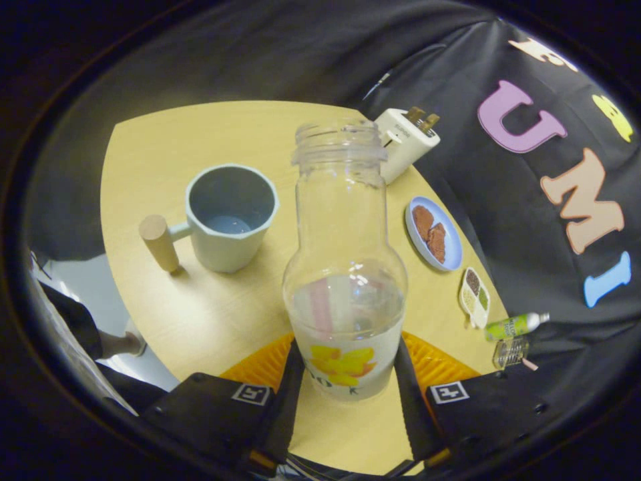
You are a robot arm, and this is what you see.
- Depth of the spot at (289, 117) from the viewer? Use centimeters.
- around 47.4 centimeters
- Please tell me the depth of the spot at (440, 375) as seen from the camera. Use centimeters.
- around 7.4 centimeters
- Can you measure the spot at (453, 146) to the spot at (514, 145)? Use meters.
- around 0.263 meters
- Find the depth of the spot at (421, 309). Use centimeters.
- around 36.4 centimeters
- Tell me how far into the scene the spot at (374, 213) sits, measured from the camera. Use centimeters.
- around 8.9 centimeters
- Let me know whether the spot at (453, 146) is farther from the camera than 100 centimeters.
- no
